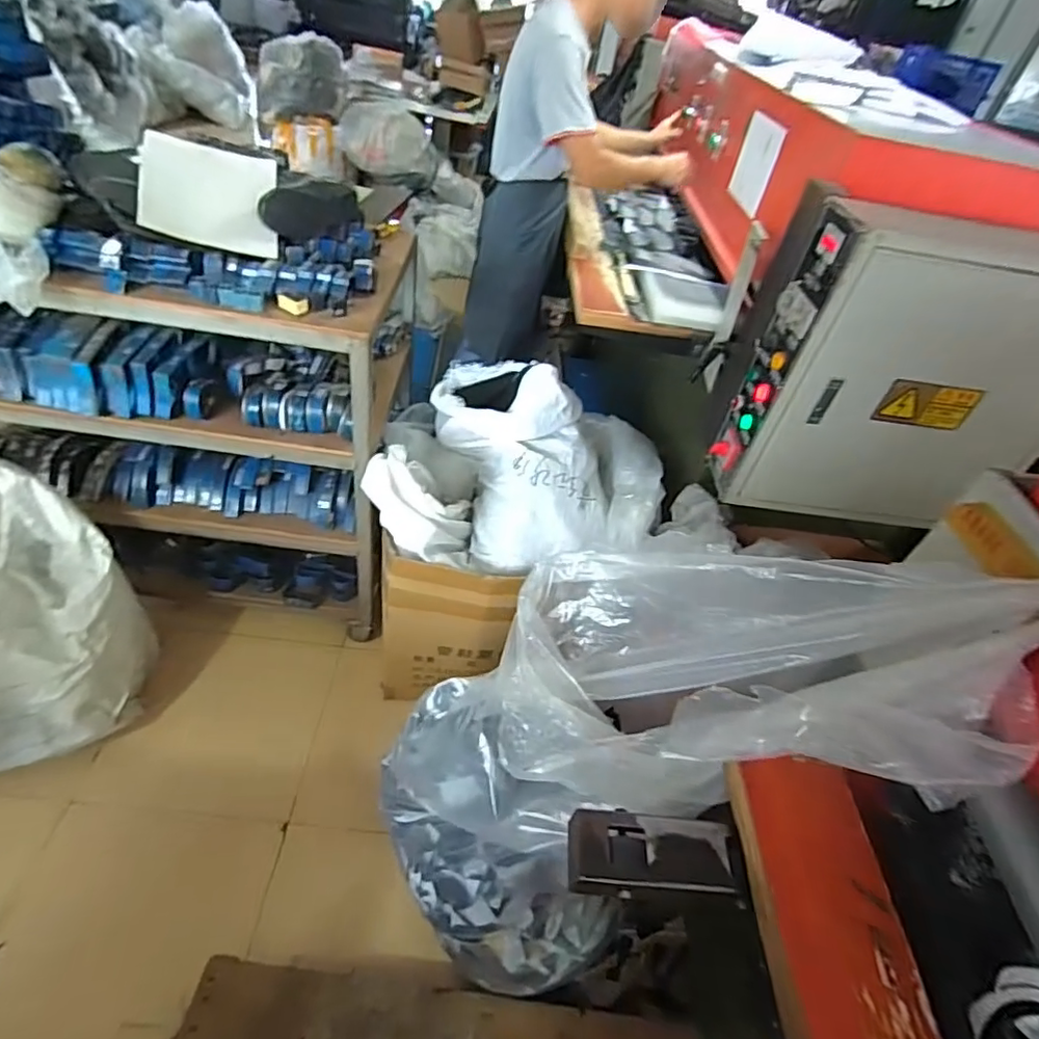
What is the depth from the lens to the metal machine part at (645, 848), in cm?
55.8
